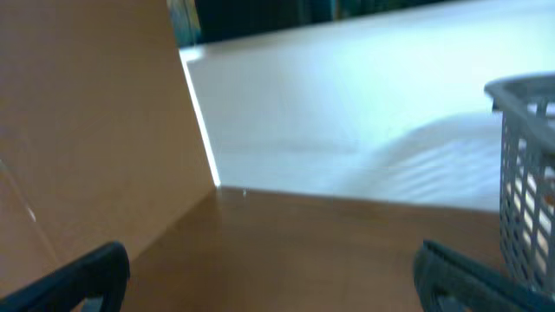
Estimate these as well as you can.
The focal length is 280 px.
[request] Compute the depth of pixel 375,142 in camera coordinates.
A. 0.34 m
B. 0.19 m
C. 0.60 m
[reply] C
[request] Compute the depth of pixel 306,153 in camera coordinates.
A. 0.36 m
B. 0.68 m
[reply] B
[request] Compute the depth of pixel 507,246 in camera coordinates.
A. 0.39 m
B. 0.23 m
C. 0.64 m
D. 1.08 m
[reply] A
